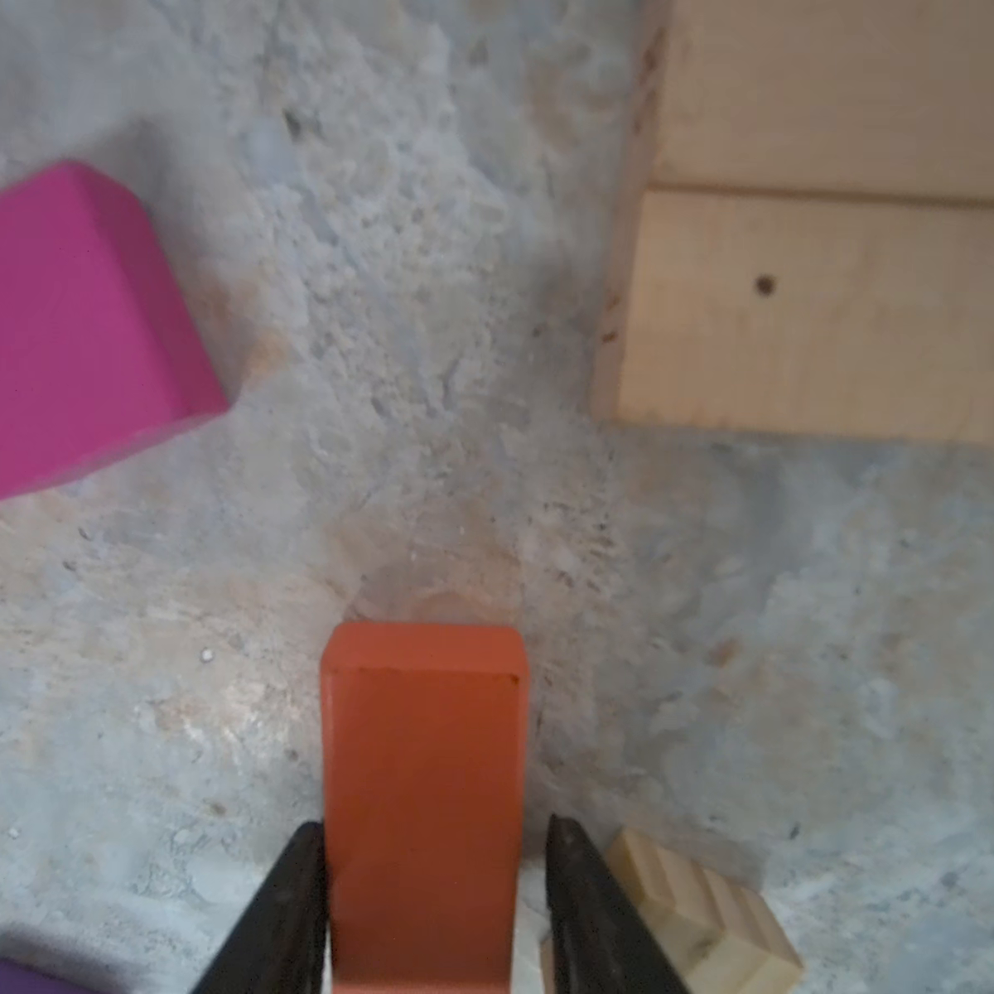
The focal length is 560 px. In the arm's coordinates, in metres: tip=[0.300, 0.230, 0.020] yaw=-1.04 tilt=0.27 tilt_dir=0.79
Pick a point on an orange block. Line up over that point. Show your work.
Orange block: pixel (424, 688)
Spot straight below the gripper: (431, 854)
Gap right in the picture ≈ 0.000 m
Gap up in the picture ≈ 0.033 m
Picture right, in the arm's axes = (cos(yaw), sin(yaw)) = (cos(-1.04), sin(-1.04)) = (0.506, -0.862)
Picture up, in the arm's axes = (-sin(yaw), cos(yaw)) = (0.862, 0.506)
Move = gap right * picture right + gap up * picture up = 0.000 * (0.506, -0.862) + 0.033 * (0.862, 0.506) = (0.028, 0.017) m
Target = tip + move = (0.300, 0.230) + (0.028, 0.017) = (0.328, 0.247) m
Distance to move = sqrt(0.028^2 + 0.017^2) = 0.033 m
Lined up before moving (within 0.02 m)? 0.033 >= 0.02, so no
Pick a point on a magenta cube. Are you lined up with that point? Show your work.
Magenta cube: pixel (31, 295)
Spot straight below the gripper: (431, 854)
Gap right in the picture ≈ -0.047 m
Gap up in the picture ≈ 0.082 m
Picture right, in the arm's axes = (cos(yaw), sin(yaw)) = (cos(-1.04), sin(-1.04)) = (0.506, -0.862)
Picture up, in the arm's axes = (-sin(yaw), cos(yaw)) = (0.862, 0.506)
Move = gap right * picture right + gap up * picture up = -0.047 * (0.506, -0.862) + 0.082 * (0.862, 0.506) = (0.047, 0.082) m
Target = tip + move = (0.300, 0.230) + (0.047, 0.082) = (0.347, 0.312) m
Distance to move = sqrt(0.047^2 + 0.082^2) = 0.095 m
Lined up (within 0.02 m)? 0.095 >= 0.02, so no
